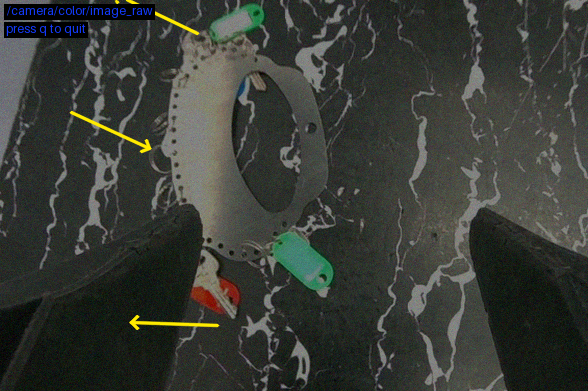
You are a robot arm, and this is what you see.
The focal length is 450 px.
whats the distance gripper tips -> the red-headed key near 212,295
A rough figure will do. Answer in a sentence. Measured from the fingertips, the red-headed key near 212,295 is 20 cm away.
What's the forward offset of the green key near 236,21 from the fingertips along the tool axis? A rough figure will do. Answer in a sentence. The approach-axis offset between the TCP and the green key near 236,21 is 25 cm.
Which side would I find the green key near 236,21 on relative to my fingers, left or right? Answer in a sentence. In this image, the green key near 236,21 sits on the gripper's left.
